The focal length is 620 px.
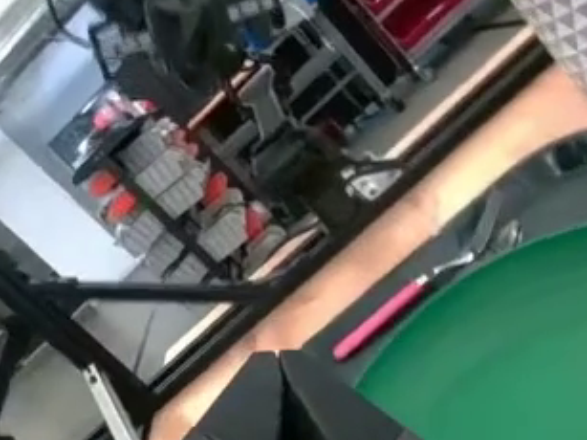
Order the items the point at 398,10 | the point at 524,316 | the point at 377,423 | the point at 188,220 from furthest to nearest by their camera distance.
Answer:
the point at 398,10 > the point at 188,220 > the point at 524,316 > the point at 377,423

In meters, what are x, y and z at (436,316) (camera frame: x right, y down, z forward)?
(0.093, 0.065, 0.421)

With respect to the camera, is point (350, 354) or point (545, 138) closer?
point (350, 354)

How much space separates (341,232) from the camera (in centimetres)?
74.7

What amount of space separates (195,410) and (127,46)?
1.296ft

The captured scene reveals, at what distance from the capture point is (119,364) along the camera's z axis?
30.15 inches

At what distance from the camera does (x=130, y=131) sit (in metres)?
2.692

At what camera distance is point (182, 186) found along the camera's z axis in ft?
8.948

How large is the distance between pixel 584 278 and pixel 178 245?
253.2cm

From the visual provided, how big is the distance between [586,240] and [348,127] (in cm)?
386.9

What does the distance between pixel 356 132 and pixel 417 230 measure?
373.4cm

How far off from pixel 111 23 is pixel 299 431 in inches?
21.57

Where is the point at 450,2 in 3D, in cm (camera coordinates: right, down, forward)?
(96.6, -136.1, 417.7)

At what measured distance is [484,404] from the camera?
0.373 m

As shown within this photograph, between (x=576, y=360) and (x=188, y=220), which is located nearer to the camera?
(x=576, y=360)

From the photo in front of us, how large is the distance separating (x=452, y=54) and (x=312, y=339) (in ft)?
13.470

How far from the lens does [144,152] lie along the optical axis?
269.2 cm

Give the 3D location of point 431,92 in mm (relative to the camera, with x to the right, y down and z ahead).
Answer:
(833, -780, 4057)

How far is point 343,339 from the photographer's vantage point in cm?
54.9

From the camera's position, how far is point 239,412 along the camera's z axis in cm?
7.7

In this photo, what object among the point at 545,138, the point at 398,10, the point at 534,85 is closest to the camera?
the point at 545,138

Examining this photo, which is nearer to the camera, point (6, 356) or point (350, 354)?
point (350, 354)

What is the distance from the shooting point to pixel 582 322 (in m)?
0.371
